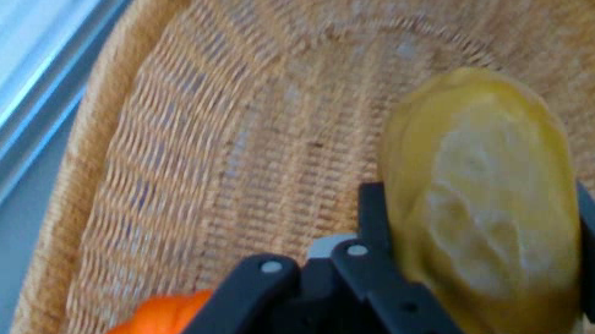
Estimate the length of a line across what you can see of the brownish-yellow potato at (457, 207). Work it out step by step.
Actual span ≈ 3.8 cm
Edges: (390, 215), (575, 194)
Span in the image = √((575 - 390)² + (215 - 194)²) = 186 px
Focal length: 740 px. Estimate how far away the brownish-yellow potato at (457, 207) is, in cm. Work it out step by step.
Distance from the camera = focal length · actual span / span in the image = 740 · 3.8 / 186 = 15.1 cm
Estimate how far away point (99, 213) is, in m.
0.366
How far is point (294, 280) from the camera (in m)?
0.129
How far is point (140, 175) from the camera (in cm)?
38.4
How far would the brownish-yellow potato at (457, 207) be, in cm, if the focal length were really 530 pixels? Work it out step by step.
Distance from the camera = focal length · actual span / span in the image = 530 · 3.8 / 186 = 10.8 cm
